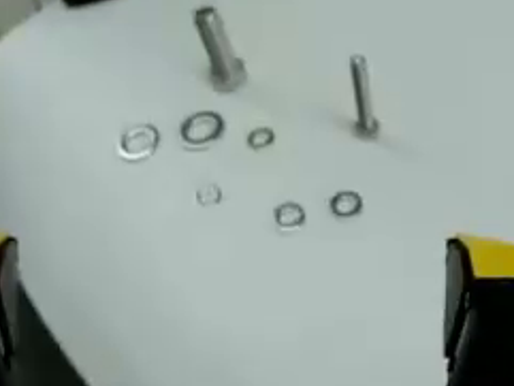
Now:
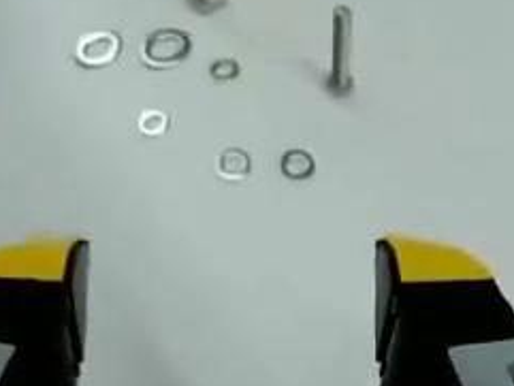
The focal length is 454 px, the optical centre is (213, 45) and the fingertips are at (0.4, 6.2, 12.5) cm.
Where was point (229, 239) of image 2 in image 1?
[298, 283]
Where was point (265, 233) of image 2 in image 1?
[330, 270]
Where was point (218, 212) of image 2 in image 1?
[279, 263]
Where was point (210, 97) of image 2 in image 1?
[252, 163]
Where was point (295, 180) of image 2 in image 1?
[346, 218]
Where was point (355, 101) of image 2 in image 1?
[385, 139]
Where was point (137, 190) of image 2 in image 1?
[204, 258]
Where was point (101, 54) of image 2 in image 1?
[141, 147]
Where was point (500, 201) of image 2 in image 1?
out of view
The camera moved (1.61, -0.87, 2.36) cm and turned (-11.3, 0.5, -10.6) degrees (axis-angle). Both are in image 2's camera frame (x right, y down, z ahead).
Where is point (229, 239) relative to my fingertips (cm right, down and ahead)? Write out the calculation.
In image 1: (298, 283)
Lens distortion: too large to triangulate
Estimated depth: about 20.9 cm
Right of the camera: about 0.8 cm
Down from the camera: about 9.6 cm
Offset = (right, down, depth) - fingertips = (0.8, 9.6, 20.9) - (0.4, 6.2, 12.5) = (0.4, 3.4, 8.4) cm
Would the fingertips close on that exact spot? no
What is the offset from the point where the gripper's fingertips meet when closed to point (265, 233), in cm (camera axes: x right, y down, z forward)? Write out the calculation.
In image 1: (330, 270)
Lens distortion: too large to triangulate
Estimated depth: about 20.8 cm
Right of the camera: about 2.6 cm
Down from the camera: about 9.2 cm
Offset = (right, down, depth) - fingertips = (2.6, 9.2, 20.8) - (0.4, 6.2, 12.5) = (2.2, 3.0, 8.3) cm
Would the fingertips close on that exact spot? no
